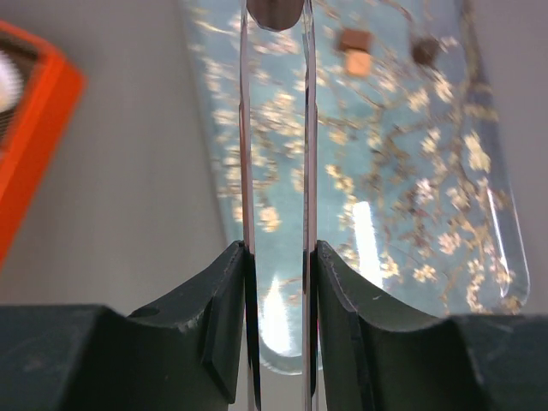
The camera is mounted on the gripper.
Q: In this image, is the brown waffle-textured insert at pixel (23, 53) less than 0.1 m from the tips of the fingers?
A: No.
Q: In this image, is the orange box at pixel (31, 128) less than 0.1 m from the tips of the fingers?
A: No.
